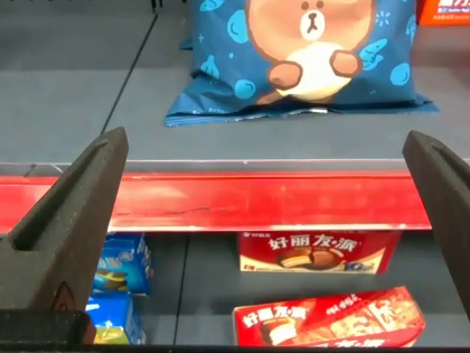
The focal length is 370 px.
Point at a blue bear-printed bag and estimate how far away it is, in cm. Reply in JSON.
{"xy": [304, 12], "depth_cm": 23.3}
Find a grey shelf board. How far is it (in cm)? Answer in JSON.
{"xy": [219, 288], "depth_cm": 54.8}
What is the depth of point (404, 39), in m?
0.25
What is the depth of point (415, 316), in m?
0.45
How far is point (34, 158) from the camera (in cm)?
24.7
